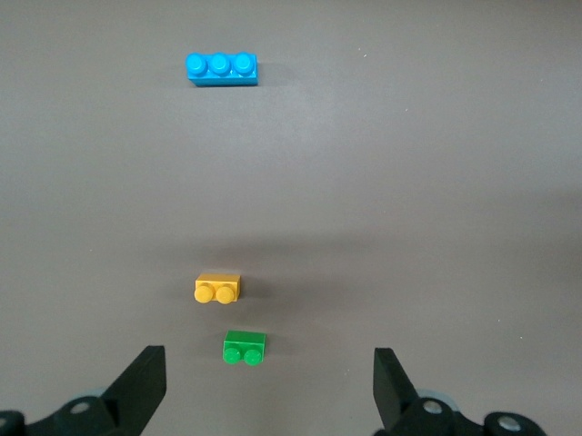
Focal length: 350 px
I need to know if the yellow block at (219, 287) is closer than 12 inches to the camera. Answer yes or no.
No
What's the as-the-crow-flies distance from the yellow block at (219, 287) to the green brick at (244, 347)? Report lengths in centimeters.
10.1 centimeters
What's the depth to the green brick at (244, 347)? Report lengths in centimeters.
53.7 centimeters
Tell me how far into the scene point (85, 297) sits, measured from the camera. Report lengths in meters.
0.563 meters
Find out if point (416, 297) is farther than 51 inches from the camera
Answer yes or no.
No
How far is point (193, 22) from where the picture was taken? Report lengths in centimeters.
50.6 centimeters
